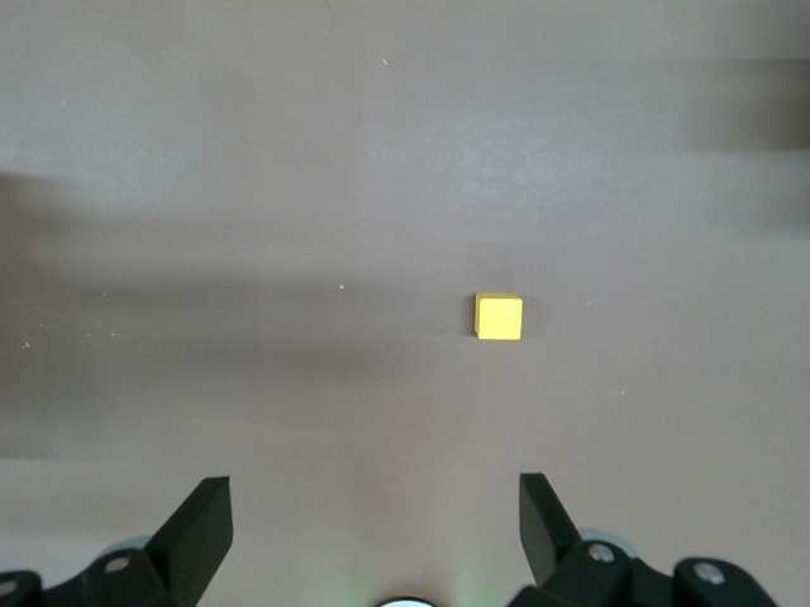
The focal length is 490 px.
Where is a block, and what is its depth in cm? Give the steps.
Location: (499, 315)
Endpoints: (473, 316), (523, 316)
Size in pixels = 523 - 473 = 50 px
Physical size: about 5.7 cm
Depth = focal length * physical size / size in pixels = 490 * 5.7 / 50 = 55.9 cm
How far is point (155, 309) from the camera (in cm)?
64.1
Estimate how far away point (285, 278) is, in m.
0.626
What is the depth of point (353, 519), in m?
0.688
